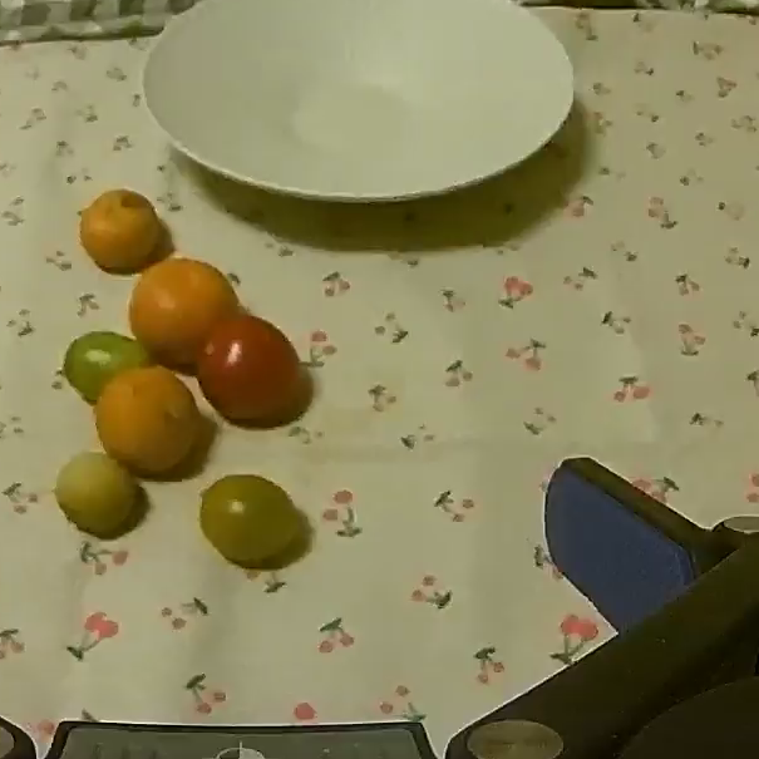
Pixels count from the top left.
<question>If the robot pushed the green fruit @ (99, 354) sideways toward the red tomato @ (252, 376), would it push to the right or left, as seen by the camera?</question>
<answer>right</answer>
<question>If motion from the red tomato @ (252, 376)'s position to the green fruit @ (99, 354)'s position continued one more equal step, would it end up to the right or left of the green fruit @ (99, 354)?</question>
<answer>left</answer>
